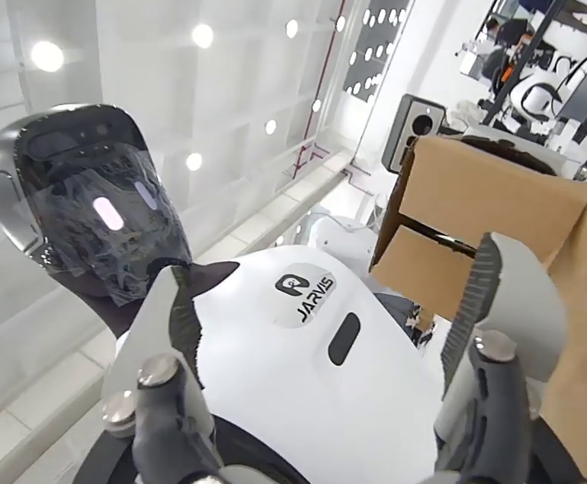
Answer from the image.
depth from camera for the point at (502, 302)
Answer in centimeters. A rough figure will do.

About 9 centimeters.

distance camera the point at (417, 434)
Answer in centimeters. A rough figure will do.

Close to 35 centimeters.

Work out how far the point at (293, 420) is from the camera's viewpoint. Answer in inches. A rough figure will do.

Around 12 inches.

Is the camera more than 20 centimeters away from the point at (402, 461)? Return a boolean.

true

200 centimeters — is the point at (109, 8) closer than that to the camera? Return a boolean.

false

